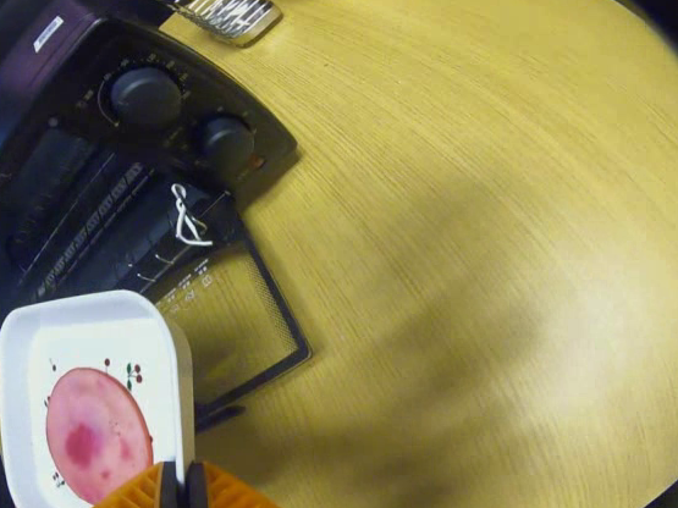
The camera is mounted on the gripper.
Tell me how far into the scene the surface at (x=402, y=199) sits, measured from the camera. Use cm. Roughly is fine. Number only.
27
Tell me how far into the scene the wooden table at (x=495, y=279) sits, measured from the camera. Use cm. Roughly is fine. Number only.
24
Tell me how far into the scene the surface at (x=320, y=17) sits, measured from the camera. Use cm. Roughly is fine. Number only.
35
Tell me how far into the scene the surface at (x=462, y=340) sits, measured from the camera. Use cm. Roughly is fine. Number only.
23
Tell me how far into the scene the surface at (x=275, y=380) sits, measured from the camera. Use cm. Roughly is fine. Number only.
27
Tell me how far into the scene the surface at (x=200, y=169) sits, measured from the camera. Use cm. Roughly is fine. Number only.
25
